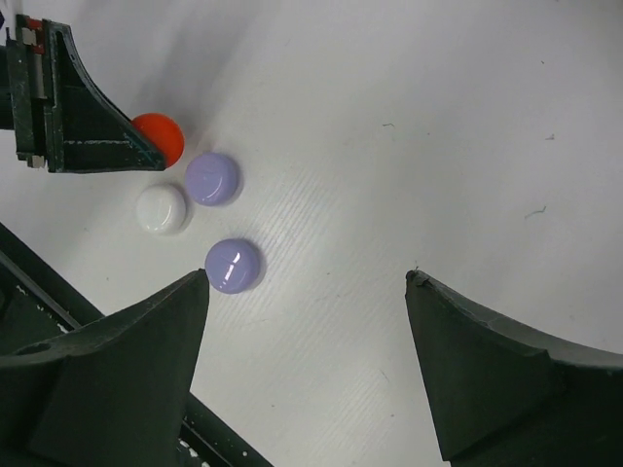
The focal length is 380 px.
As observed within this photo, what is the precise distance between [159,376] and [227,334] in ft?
0.858

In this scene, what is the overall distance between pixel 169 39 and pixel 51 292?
0.295 metres

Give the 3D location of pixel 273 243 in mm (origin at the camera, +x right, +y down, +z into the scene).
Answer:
(-35, 8, 344)

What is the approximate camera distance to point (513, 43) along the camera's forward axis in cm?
30.0

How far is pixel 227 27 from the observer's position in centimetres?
36.2

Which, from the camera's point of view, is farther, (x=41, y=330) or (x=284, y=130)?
(x=41, y=330)

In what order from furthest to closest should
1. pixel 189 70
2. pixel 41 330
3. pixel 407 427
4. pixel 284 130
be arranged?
pixel 41 330 > pixel 189 70 > pixel 284 130 > pixel 407 427

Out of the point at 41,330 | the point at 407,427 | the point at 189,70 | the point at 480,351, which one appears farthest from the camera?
the point at 41,330

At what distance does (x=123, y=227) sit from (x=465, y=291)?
0.329 metres

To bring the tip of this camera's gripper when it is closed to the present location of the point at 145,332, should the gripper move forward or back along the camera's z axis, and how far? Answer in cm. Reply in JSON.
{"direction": "back", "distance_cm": 5.8}

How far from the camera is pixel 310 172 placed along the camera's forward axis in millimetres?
338

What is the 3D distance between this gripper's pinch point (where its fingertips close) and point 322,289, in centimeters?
18.5

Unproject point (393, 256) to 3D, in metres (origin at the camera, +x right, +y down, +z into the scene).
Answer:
(0.069, 0.018, 0.318)

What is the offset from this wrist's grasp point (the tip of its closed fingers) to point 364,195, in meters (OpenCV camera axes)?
(0.047, -0.051, 0.176)

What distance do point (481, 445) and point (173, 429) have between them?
8.4cm

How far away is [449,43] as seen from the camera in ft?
1.024

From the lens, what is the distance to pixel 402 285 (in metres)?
0.315

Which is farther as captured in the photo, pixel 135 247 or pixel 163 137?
pixel 135 247

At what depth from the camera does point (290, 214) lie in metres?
0.341

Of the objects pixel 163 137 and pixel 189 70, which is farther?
pixel 189 70

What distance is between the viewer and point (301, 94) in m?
0.342

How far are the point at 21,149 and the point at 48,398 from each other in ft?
0.877

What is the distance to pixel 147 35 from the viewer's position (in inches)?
15.10

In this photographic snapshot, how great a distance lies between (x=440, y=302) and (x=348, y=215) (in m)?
0.222

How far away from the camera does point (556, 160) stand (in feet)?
0.951

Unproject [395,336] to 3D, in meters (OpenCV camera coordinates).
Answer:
(0.070, 0.084, 0.315)

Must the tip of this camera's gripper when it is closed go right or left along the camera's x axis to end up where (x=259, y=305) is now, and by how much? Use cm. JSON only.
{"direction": "left", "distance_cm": 4.5}
